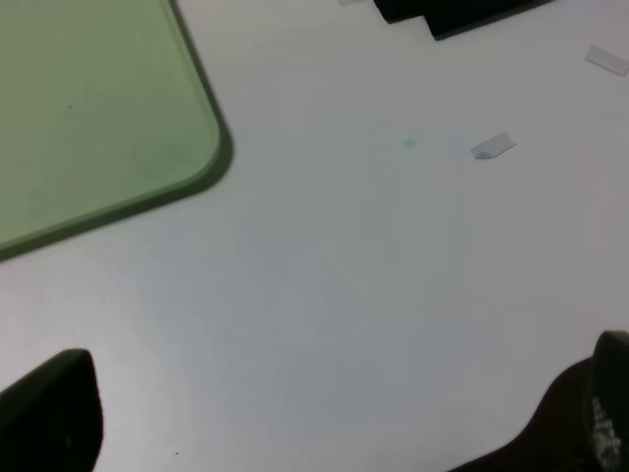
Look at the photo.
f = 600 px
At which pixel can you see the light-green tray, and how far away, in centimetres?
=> column 89, row 109, 39.7 centimetres
